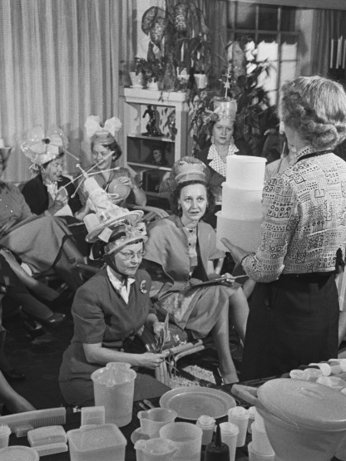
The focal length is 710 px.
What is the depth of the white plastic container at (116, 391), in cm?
178.8
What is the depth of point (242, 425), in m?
1.710
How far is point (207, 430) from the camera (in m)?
1.674
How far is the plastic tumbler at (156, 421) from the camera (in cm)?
174.9
